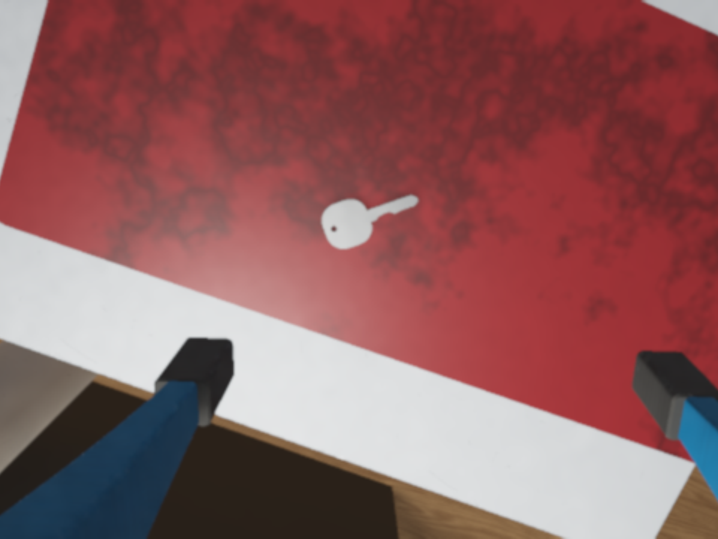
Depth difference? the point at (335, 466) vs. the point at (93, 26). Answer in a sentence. I'd say 31.3in.
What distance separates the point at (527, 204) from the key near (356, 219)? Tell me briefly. 4.1in
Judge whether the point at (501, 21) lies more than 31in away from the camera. no
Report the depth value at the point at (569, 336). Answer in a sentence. That's 16.4in.
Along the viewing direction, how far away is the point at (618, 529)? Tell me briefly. Close to 17.6in.
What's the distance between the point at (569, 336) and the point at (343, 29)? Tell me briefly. Somewhere around 9.2in.
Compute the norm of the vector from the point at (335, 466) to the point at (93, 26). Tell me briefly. Straight line: 36.9in.
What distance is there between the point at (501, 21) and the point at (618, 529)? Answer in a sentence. It comes to 13.5in.
